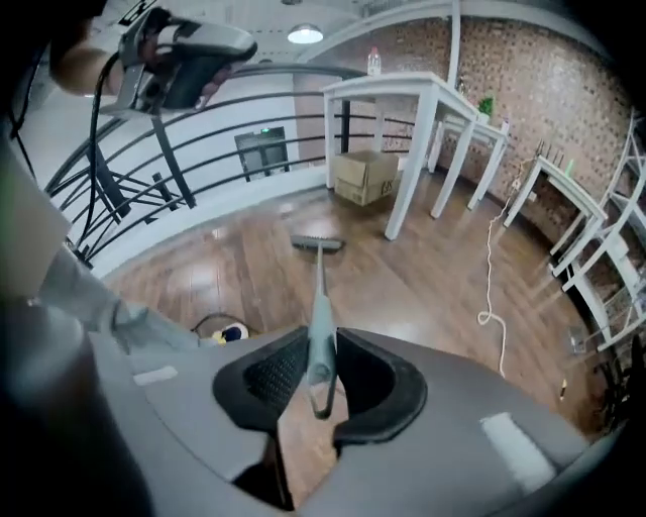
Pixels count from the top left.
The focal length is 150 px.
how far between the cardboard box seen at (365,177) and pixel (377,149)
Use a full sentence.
The vector from the cardboard box seen at (365,177) to pixel (377,149) has a length of 0.579 meters.
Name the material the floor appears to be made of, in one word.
Wood
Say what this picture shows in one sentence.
A gripper holds a brush-like tool with a long handle over a brown floor, in a room with white tables and a dark metal railing.
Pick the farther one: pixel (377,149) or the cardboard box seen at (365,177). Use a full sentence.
Checking pixel (377,149) against the cardboard box seen at (365,177), the farther from the camera turns out to be pixel (377,149).
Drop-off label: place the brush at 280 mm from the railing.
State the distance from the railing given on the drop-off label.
The label gives 280 mm from the railing.
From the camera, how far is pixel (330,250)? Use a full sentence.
The distance from the camera to pixel (330,250) is 0.766 meters.
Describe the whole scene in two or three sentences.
A wide-angle view looks past a grey gripper with black fingers, which holds a long-handled tool with a bristled head above a wood-look floor. A cardboard box sits near a white table, with more white furniture and a pale cord on the right. A dark railing curves along the left, and a hand holding a grey and black device is at the upper left.
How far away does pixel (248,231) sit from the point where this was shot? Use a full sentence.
The estimated depth of pixel (248,231) from the camera is 0.893 meters.
